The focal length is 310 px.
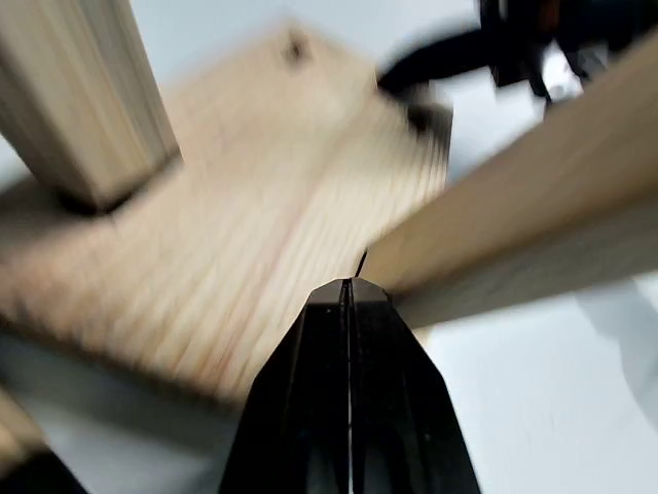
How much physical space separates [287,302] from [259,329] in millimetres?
13

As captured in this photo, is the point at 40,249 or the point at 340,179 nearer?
the point at 40,249

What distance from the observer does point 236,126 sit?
0.159m

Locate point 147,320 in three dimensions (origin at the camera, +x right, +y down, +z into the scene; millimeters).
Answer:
(-59, 16, 95)

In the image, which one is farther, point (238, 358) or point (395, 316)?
point (238, 358)

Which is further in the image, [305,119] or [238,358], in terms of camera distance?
[305,119]

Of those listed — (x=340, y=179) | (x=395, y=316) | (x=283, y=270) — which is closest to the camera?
(x=395, y=316)

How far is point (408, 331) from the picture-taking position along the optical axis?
2.66 inches

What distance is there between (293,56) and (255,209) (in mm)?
139

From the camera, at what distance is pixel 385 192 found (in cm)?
16.6

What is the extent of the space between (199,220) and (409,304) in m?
0.088

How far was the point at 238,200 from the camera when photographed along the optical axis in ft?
0.443

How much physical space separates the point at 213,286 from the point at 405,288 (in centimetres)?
6.4

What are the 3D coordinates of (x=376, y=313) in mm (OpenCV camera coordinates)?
(9, 11, 72)

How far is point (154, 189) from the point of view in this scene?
12.5 centimetres

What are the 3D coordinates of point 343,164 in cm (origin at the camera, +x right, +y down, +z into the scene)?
(0.2, -5.6, 16.9)

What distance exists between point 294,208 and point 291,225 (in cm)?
1.0

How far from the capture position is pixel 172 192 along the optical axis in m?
0.127

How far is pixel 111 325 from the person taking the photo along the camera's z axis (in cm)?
9.3

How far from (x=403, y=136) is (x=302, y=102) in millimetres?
67

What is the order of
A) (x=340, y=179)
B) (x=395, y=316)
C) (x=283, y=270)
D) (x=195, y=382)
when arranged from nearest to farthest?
(x=395, y=316) < (x=195, y=382) < (x=283, y=270) < (x=340, y=179)

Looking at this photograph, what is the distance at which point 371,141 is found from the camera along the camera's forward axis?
18.9cm

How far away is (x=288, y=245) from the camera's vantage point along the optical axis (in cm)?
13.0
